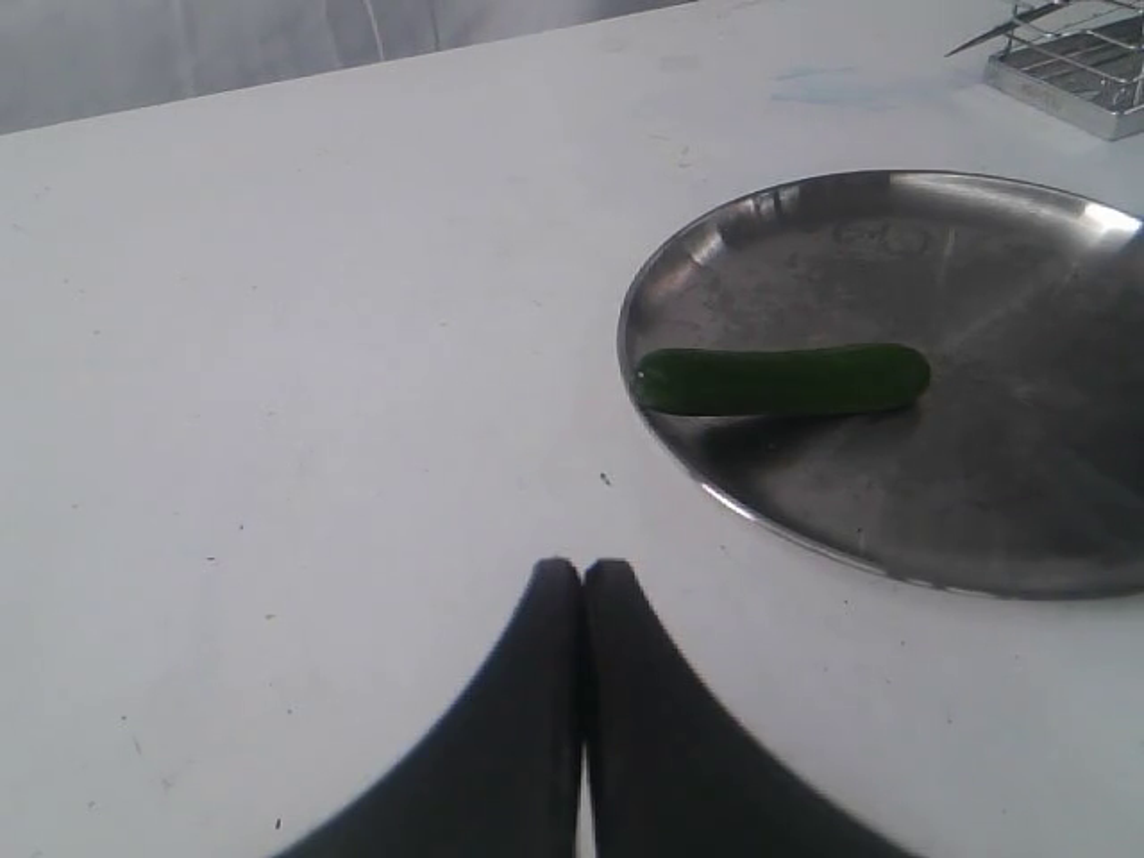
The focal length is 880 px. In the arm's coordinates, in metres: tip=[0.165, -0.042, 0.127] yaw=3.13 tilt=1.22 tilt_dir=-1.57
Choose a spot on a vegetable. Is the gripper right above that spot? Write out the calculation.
Vegetable: at (785, 379)
Where the gripper would land: below the image
Error right in the image ≈ 0.072 m
Error up in the image ≈ 0.173 m
Image right, in the arm's axes = (cos(yaw), sin(yaw)) = (cos(3.13), sin(3.13)) = (-1.000, 0.012)
Image up, in the arm's axes = (-sin(yaw), cos(yaw)) = (-0.012, -1.000)
Move = error right × image right + error up × image up = 0.072 × (-1.000, 0.012) + 0.173 × (-0.012, -1.000) = (-0.074, -0.172) m
Target = tip + move = (0.165, -0.042) + (-0.074, -0.172) = (0.091, -0.214) m
Distance to move = √((-0.074)² + (-0.172)²) = 0.187 m
Lined up (within 0.02 m)? 0.187 ≥ 0.02, so no
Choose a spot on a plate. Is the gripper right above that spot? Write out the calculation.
Plate: at (1001, 465)
Where the gripper would land: below the image
Error right in the image ≈ 0.141 m
Error up in the image ≈ 0.143 m
Image right, in the arm's axes = (cos(yaw), sin(yaw)) = (cos(3.13), sin(3.13)) = (-1.000, 0.012)
Image up, in the arm's axes = (-sin(yaw), cos(yaw)) = (-0.012, -1.000)
Move = error right × image right + error up × image up = 0.141 × (-1.000, 0.012) + 0.143 × (-0.012, -1.000) = (-0.143, -0.141) m
Target = tip + move = (0.165, -0.042) + (-0.143, -0.141) = (0.022, -0.183) m
Distance to move = √((-0.143)² + (-0.141)²) = 0.201 m
Lined up (within 0.02 m)? 0.201 ≥ 0.02, so no
